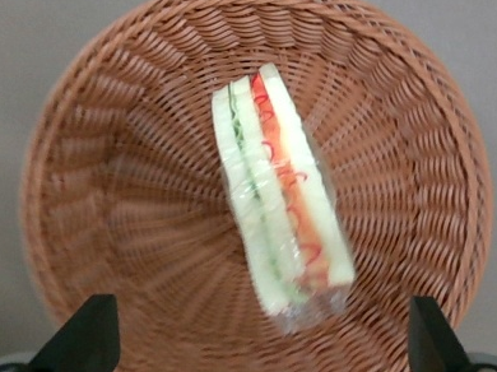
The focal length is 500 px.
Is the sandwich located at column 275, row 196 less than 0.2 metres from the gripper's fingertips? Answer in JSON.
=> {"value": true}
